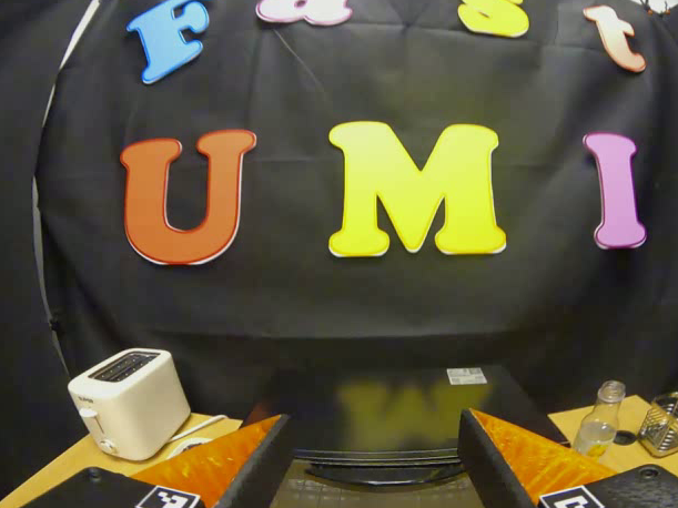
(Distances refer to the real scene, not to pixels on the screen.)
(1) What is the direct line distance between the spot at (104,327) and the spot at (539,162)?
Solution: 106.0 cm or so.
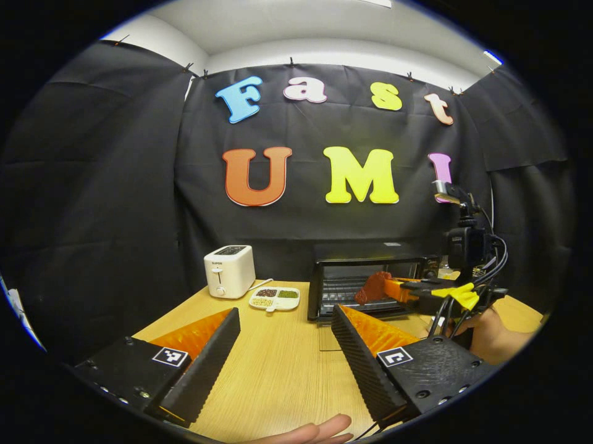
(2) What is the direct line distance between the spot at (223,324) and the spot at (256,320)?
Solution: 42.7 cm or so.
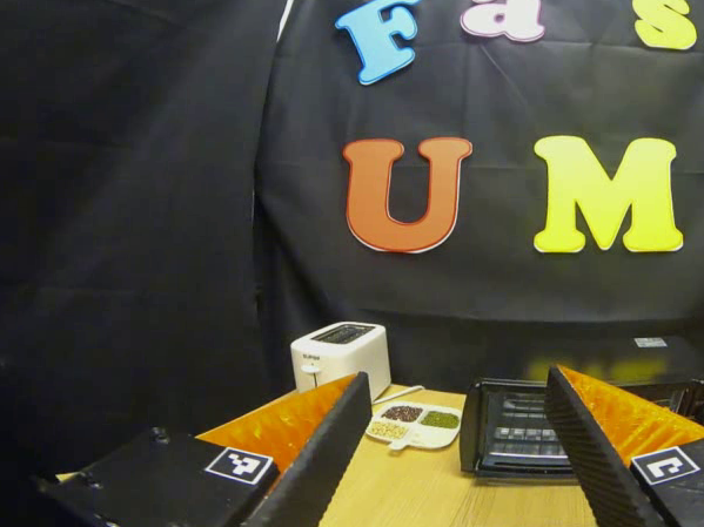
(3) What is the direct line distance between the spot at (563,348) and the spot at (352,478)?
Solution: 53.5 cm or so.
